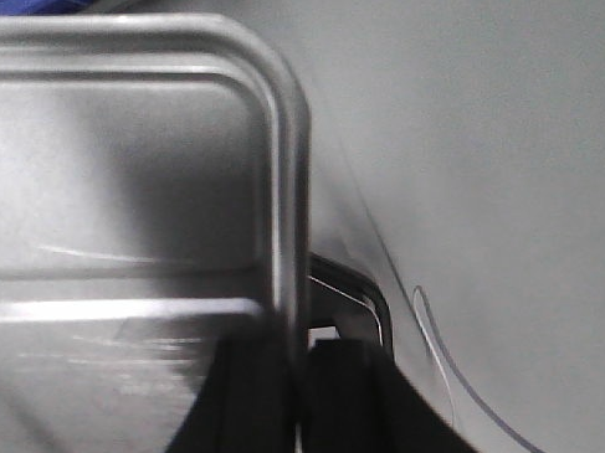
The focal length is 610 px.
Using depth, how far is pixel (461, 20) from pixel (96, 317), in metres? 0.915 metres
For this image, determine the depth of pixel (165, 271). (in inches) 4.8 inches
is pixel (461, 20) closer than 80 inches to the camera yes
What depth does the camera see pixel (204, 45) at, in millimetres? 109 millimetres
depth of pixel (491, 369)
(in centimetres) 112.8 centimetres
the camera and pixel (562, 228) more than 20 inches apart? yes
